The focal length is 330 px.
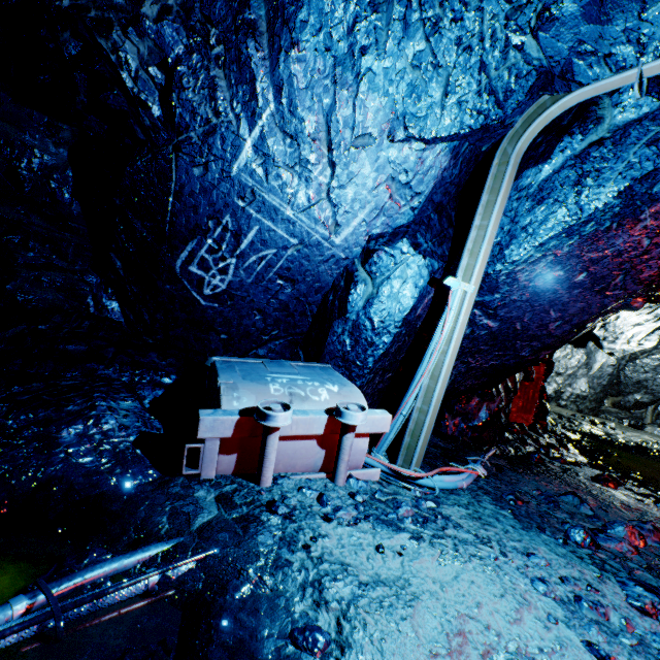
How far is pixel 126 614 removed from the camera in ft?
4.68

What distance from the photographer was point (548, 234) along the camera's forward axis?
9.87 ft

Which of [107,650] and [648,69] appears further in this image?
[648,69]

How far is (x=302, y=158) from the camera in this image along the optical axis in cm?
297

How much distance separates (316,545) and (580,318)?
3705 millimetres

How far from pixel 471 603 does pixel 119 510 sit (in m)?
2.06

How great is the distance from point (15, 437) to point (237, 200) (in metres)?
2.44

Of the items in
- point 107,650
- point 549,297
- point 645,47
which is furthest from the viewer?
point 549,297

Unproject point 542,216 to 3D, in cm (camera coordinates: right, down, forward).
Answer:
(194, -104, 301)

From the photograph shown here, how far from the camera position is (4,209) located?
3.33 metres

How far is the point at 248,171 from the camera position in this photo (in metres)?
2.95

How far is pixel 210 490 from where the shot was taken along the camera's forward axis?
231 centimetres

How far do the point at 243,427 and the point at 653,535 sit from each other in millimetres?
3924

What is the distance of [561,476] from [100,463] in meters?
5.50

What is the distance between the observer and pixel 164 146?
2.81 metres

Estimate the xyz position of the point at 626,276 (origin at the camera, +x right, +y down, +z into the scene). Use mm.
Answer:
(2969, -532, 3305)

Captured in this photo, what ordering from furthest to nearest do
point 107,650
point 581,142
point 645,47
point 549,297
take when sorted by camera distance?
point 549,297 → point 581,142 → point 645,47 → point 107,650

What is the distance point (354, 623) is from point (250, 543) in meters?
0.69

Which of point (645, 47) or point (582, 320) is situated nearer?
point (645, 47)

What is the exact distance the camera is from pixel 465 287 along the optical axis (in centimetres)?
315

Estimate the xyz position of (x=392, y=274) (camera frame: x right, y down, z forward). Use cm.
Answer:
(68, -60, 360)

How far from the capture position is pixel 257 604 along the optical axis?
1540 mm

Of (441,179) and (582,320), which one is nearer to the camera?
(441,179)
